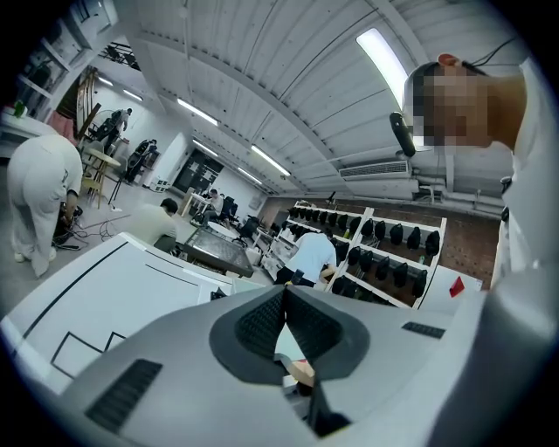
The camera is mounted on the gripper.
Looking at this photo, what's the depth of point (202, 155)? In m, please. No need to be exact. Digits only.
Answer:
4.24
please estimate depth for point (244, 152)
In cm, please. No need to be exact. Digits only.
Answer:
411
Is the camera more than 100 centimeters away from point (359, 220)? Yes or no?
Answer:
Yes
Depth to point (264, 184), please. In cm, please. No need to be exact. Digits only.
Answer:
468
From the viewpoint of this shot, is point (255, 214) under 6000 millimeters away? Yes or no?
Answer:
Yes
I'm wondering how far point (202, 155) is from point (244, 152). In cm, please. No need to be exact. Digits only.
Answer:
176
